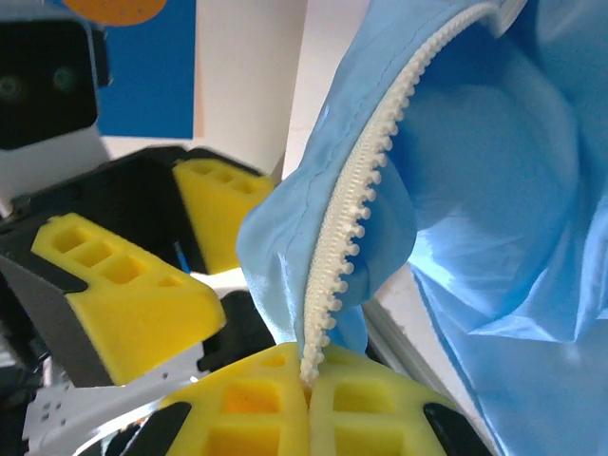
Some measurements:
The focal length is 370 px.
Taking depth into account, the spot at (x=339, y=26) and the spot at (x=246, y=251) are 0.381 metres apart.
Taking depth into account, the spot at (x=377, y=133) and the spot at (x=93, y=89) are 0.132 metres apart.
Taking depth into account, the spot at (x=116, y=140) and the spot at (x=211, y=316) are 0.508 metres apart.
From the lens, the spot at (x=377, y=133) is about 0.069 metres away.
In this image, the depth of the spot at (x=93, y=89) is roughly 0.149 metres.
